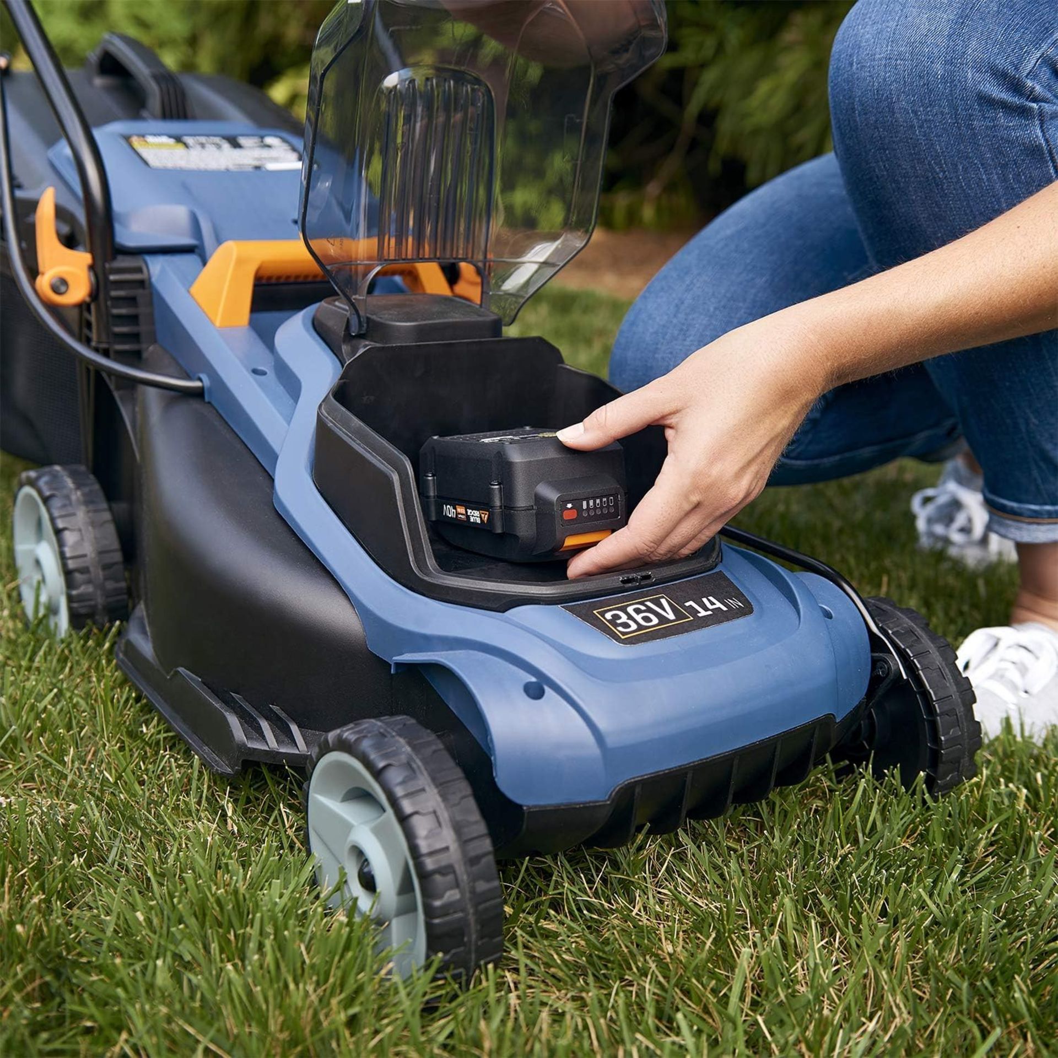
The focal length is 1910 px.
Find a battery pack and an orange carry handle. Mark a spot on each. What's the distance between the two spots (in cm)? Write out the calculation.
Battery pack: at (521, 492), depth ≈ 107.6 cm
Orange carry handle: at (296, 266), depth ≈ 130.4 cm
Difference in the image plane ≈ 22.1 cm
Depth difference = 130.4 - 107.6 = 22.8 cm
Distance = √(difference in the image plane² + depth difference²) = √(22.1² + 22.8²) = 31.8 cm
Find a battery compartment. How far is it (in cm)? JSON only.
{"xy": [447, 408], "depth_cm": 116.4}
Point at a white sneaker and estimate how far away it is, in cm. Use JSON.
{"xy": [959, 518], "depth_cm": 163.8}
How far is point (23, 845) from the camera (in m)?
1.074
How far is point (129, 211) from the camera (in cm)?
133.0
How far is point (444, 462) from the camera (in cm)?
111.6
